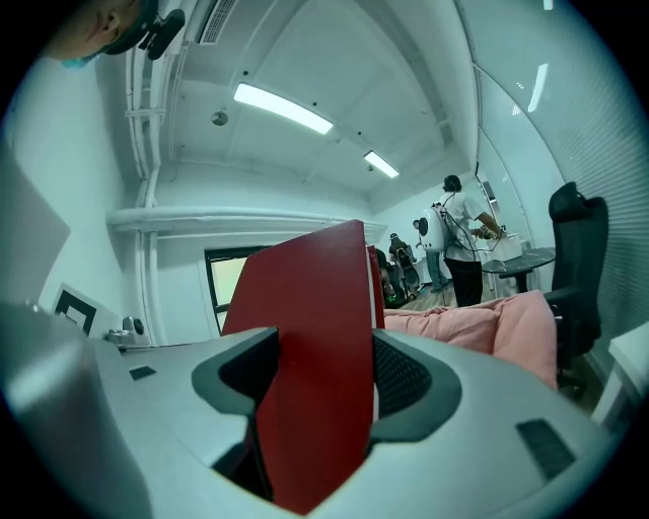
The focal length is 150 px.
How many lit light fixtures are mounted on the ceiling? There are two lit fixtures on the ceiling.
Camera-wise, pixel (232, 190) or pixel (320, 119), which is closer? Going with pixel (320, 119).
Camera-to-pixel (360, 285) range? 9.3 centimeters or so.
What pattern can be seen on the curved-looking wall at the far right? Fine parallel lines
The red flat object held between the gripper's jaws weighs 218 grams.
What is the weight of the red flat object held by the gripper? 218 grams
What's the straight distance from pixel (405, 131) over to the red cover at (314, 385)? roughly 378.2 centimeters
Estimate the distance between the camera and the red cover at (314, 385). Approximately 6.8 centimeters.
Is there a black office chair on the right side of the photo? Yes, there is a black office chair on the right.
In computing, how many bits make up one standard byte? One standard byte is made up of eight bits.
